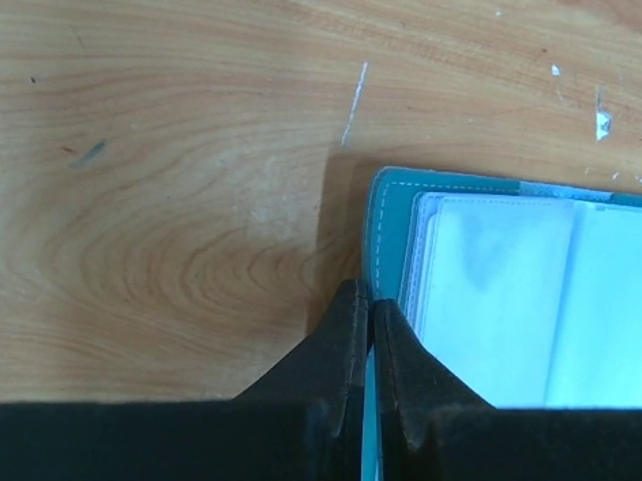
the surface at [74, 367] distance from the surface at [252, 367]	0.042m
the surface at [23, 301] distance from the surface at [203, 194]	0.044m
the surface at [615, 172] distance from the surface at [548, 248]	0.040m
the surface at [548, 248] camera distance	0.188m
